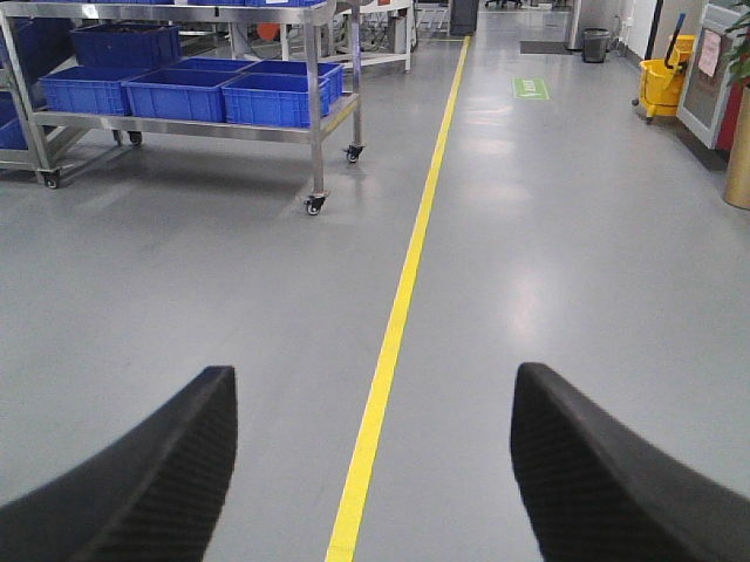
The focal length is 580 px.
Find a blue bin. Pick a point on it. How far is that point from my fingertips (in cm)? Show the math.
Where the fingertips would meet: at (374, 406), depth ≈ 12.0 cm
Blue bin: at (168, 93), depth ≈ 263.1 cm
Ahead = object depth − fingertip depth = 263.1 − 12.0 = 251.1 cm
Right of the fingertips ≈ -92.6 cm
Down from the fingertips ≈ -79.5 cm
Total distance = √(ahead² + right² + down²) = √(251.1² + (-92.6)² + (-79.5)²) = 279.2 cm
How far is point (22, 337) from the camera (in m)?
1.878
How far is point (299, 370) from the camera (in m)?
1.734
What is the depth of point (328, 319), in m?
1.961
